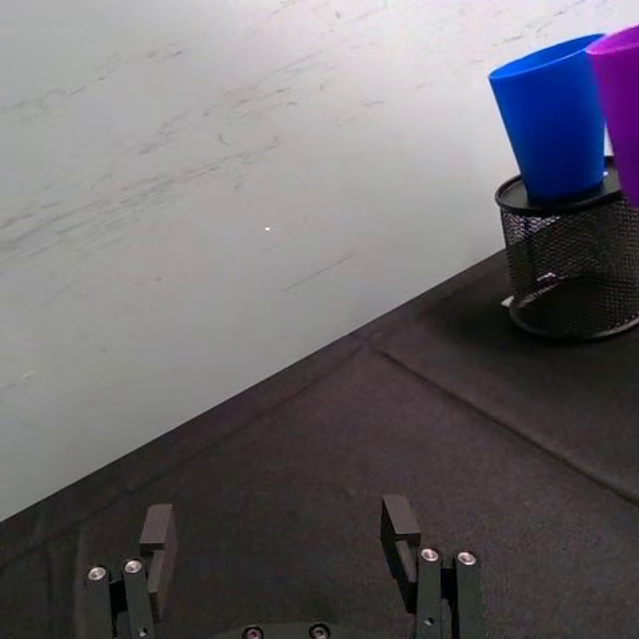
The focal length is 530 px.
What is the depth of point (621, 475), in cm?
25.2
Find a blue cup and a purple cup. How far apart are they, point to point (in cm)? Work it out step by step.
Blue cup: at (546, 93), depth ≈ 29.4 cm
Purple cup: at (635, 60), depth ≈ 22.6 cm
Difference in the image plane ≈ 1.4 cm
Depth difference = 29.4 − 22.6 = 6.8 cm
Distance = √(difference in the image plane² + depth difference²) = √(1.4² + 6.8²) = 6.9 cm
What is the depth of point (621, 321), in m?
0.334
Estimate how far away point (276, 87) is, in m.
0.639
